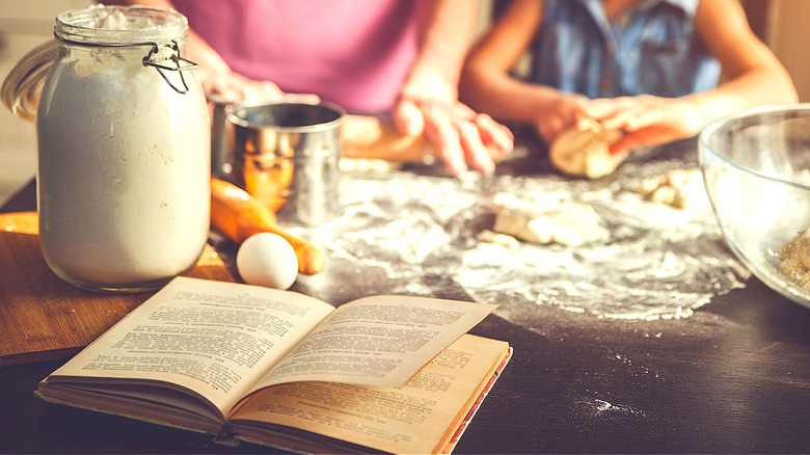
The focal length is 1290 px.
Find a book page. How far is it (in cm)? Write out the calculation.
Position in the image: (201, 339)
Opposite edges: (48, 378), (332, 310)
Span in the image = sqrt((332 - 48)^2 + (378 - 310)^2) = 292 px
Real span ≈ 21.7 cm
Depth = focal length * real span / span in the image = 1290 * 21.7 / 292 = 95.9 cm
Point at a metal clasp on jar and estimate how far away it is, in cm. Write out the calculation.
Position in the image: (151, 58)
Opposite edges: (54, 34), (197, 67)
Span in the image = sqrt((197 - 54)^2 + (67 - 34)^2) = 147 px
Real span ≈ 11.6 cm
Depth = focal length * real span / span in the image = 1290 * 11.6 / 147 = 101.8 cm
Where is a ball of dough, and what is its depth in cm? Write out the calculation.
Position in the image: (586, 151)
Opposite edges: (549, 152), (626, 152)
Span in the image = 626 - 549 = 77 px
Real span ≈ 8.6 cm
Depth = focal length * real span / span in the image = 1290 * 8.6 / 77 = 144.1 cm
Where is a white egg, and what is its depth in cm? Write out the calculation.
Position in the image: (267, 261)
Opposite edges: (239, 248), (297, 274)
Span in the image = sqrt((297 - 239)^2 + (274 - 248)^2) = 64 px
Real span ≈ 5.4 cm
Depth = focal length * real span / span in the image = 1290 * 5.4 / 64 = 108.8 cm
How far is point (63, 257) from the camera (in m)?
1.040
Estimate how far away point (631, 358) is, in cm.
100.7
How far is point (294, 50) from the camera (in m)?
1.644
